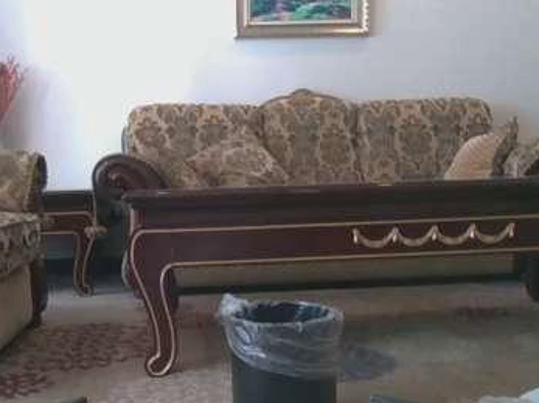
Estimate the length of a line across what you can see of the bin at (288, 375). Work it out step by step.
Physical size: about 20.9 cm
Opposite edges: (232, 373), (338, 377)
Size in the image = sqrt((338 - 232)^2 + (377 - 373)^2) = 106 px
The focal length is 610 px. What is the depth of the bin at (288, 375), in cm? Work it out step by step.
Distance from the camera = focal length * physical size / size in the image = 610 * 20.9 / 106 = 120.3 cm
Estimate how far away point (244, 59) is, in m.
3.62
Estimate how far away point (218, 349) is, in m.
1.96
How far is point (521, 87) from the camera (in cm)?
368.3
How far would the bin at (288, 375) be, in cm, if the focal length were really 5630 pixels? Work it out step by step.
Distance from the camera = focal length * physical size / size in the image = 5630 * 20.9 / 106 = 1110.1 cm
